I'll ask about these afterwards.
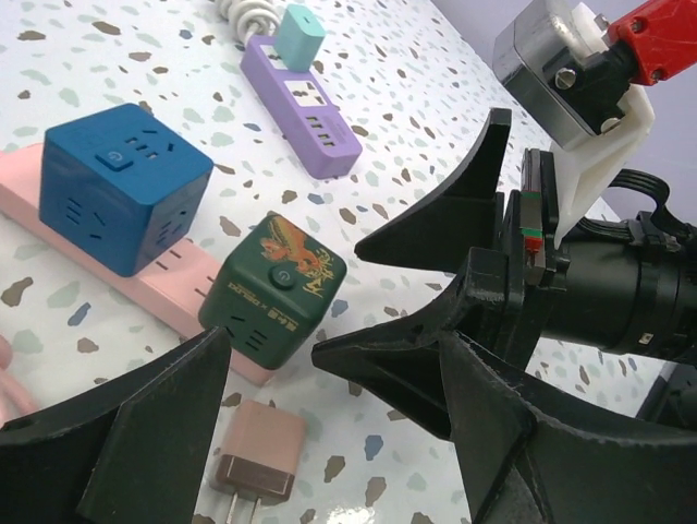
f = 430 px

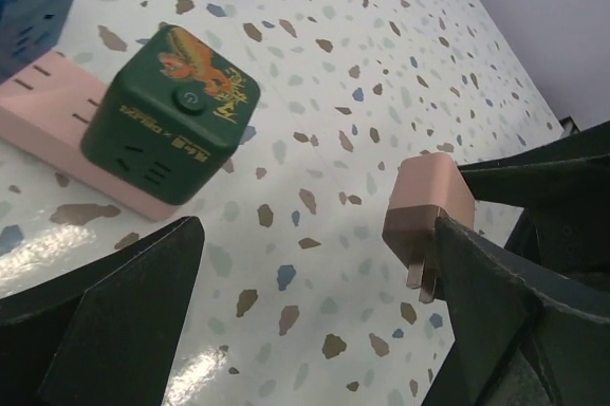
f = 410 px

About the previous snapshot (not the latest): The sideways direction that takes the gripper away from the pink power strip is right.
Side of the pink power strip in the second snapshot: left.
